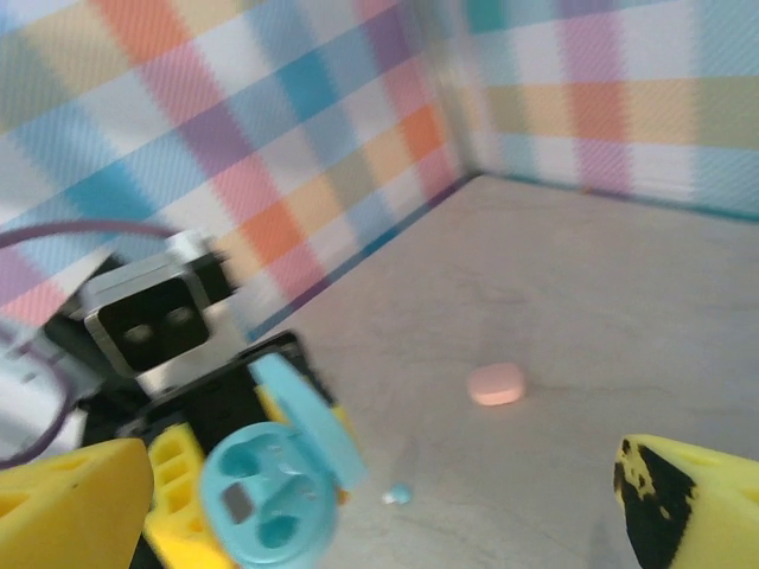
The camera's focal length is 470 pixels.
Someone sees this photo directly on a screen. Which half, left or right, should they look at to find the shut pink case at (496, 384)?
right
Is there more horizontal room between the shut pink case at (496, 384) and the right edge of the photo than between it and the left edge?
no
